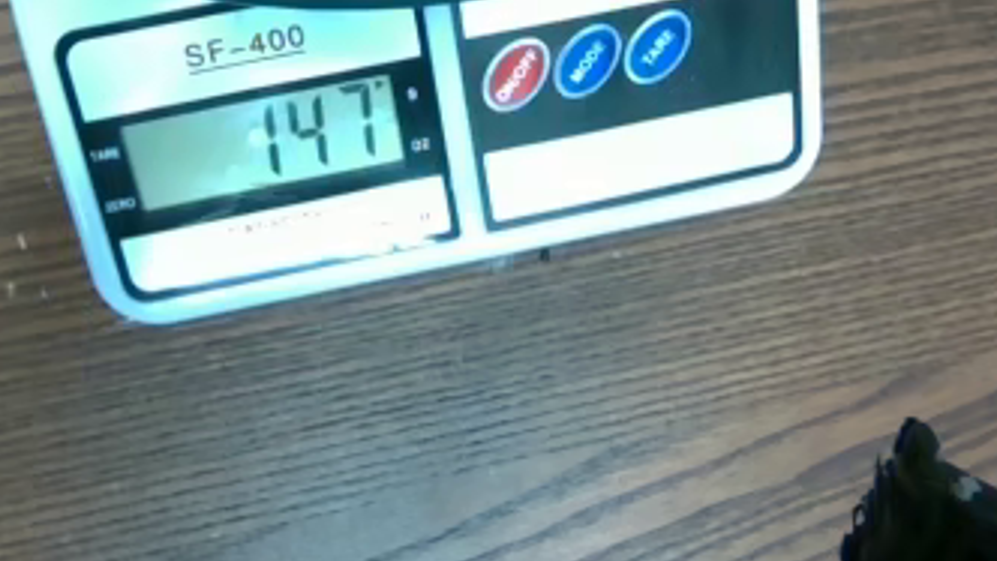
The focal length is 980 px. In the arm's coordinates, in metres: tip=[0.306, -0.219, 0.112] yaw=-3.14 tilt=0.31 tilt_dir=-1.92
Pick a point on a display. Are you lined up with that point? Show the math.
Display: pixel (313, 133)
Spot straight below the gripper: (360, 238)
Offset right in the picture ≈ -0.009 m
Offset up in the picture ≈ 0.022 m
Picture right, in the arm's axes = (cos(yaw), sin(yaw)) = (cos(-3.14), sin(-3.14)) = (-1.000, -0.002)
Picture up, in the arm's axes = (-sin(yaw), cos(yaw)) = (0.002, -1.000)
Move = offset right × picture right + offset up × picture up = -0.009 × (-1.000, -0.002) + 0.022 × (0.002, -1.000) = (0.009, -0.022) m
Target = tip + move = (0.306, -0.219) + (0.009, -0.022) = (0.315, -0.241) m
Distance to move = √(0.009² + (-0.022)²) = 0.024 m
Lined up (within 0.02 m)? 0.024 ≥ 0.02, so no
